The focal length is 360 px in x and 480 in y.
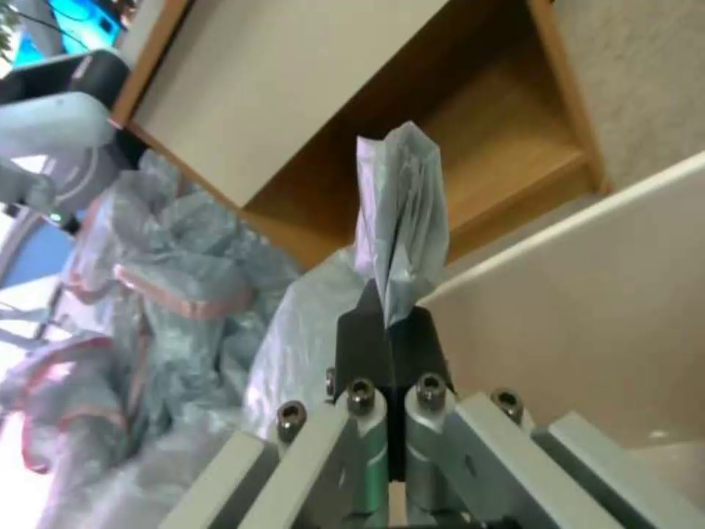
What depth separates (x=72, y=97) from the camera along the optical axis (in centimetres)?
108.1

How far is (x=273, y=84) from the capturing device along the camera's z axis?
377 millimetres

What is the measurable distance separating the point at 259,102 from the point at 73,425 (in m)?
0.733

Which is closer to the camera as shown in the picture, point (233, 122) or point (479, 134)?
point (233, 122)

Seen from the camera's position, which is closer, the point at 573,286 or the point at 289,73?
the point at 573,286

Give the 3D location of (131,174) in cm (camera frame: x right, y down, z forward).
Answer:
(-65.1, -20.1, 104.2)

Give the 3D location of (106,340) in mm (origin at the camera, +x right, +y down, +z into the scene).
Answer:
(-632, 145, 906)

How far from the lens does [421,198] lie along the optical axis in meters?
0.122

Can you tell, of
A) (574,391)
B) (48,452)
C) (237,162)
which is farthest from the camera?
(48,452)

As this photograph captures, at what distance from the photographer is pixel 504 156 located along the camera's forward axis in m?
0.481

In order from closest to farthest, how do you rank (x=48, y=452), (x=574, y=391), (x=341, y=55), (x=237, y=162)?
1. (x=574, y=391)
2. (x=341, y=55)
3. (x=237, y=162)
4. (x=48, y=452)

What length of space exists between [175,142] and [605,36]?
614 millimetres

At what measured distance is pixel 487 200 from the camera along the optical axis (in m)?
0.475

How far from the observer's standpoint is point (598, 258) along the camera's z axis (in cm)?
17.9

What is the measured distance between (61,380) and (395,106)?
2.962 ft

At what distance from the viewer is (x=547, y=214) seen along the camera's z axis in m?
0.476

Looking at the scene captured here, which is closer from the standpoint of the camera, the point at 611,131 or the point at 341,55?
the point at 341,55

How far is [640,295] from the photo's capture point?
19.0 centimetres

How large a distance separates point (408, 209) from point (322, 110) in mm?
308

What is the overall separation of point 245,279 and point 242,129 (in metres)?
0.404

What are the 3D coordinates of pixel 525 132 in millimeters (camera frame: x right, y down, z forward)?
(229, -132, 470)

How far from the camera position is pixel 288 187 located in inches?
23.09

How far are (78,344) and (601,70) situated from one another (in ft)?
3.824
